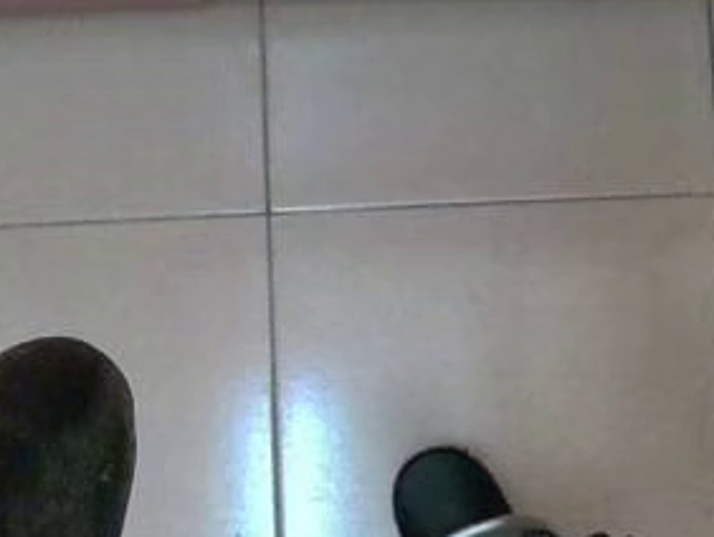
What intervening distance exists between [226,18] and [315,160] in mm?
109

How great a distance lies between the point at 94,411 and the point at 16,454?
1.6 cm

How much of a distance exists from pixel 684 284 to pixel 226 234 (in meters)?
0.295

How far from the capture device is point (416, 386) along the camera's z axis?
64.9 centimetres

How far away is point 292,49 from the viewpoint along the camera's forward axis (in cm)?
67.3

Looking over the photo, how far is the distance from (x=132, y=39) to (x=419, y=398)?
300 millimetres

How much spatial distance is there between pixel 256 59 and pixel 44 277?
20.0cm

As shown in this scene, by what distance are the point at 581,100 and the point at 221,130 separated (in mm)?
232

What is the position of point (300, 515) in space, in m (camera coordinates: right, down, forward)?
(-0.037, 0.159, 0.648)

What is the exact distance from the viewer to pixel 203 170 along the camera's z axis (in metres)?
0.665

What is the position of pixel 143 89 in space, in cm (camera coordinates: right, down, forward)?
(-14.0, -11.6, 67.2)

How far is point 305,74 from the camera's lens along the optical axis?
26.42 inches

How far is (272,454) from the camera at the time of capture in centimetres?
65.1

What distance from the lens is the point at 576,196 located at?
65.0cm

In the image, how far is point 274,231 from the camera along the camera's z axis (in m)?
0.664

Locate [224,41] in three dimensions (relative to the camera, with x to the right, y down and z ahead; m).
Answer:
(-0.087, -0.147, 0.670)

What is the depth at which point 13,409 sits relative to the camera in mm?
83

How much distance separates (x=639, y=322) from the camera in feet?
2.104
